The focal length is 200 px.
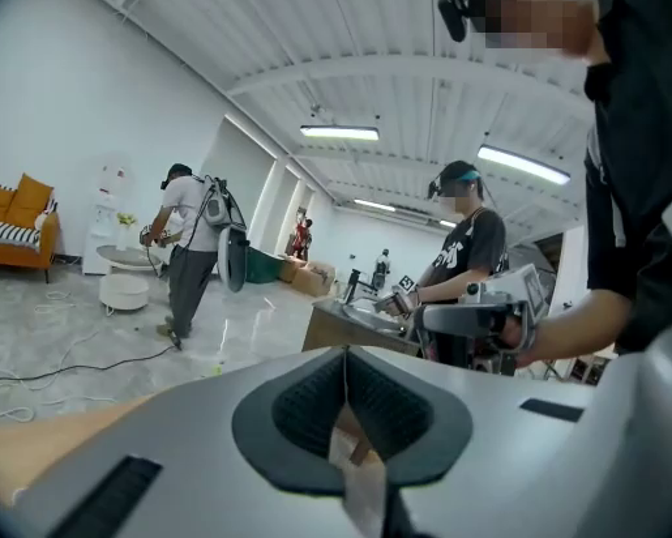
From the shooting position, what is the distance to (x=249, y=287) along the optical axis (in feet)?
10.489

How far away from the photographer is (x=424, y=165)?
9.475 feet

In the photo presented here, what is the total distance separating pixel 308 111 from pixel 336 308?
2988 millimetres

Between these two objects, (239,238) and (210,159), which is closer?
(239,238)

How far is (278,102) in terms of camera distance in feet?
7.653

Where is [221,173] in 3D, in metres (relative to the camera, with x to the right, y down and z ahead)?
(-1.926, -1.560, 2.807)

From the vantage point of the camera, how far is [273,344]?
1796 millimetres

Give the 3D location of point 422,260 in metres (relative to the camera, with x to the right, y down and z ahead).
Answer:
(2.057, -0.187, 4.455)

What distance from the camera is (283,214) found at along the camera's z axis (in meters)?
4.579

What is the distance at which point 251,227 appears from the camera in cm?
382.8

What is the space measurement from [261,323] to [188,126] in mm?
2796

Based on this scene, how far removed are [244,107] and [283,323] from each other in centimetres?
322.1

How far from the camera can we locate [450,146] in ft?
7.330

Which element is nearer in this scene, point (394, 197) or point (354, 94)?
point (354, 94)

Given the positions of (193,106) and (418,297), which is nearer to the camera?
(418,297)

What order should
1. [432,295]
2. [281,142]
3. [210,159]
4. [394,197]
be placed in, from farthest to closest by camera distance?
[394,197]
[281,142]
[210,159]
[432,295]

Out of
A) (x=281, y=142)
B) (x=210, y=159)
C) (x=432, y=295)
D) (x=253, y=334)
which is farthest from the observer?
(x=281, y=142)

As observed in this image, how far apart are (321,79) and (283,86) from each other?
603 mm

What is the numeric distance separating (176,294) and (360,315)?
1.258 m

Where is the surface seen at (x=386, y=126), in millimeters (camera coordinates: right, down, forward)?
(703, -2003, 2307)

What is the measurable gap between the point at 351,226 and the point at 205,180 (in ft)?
13.040

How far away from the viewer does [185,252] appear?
3.718 feet

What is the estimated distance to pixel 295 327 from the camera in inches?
92.29
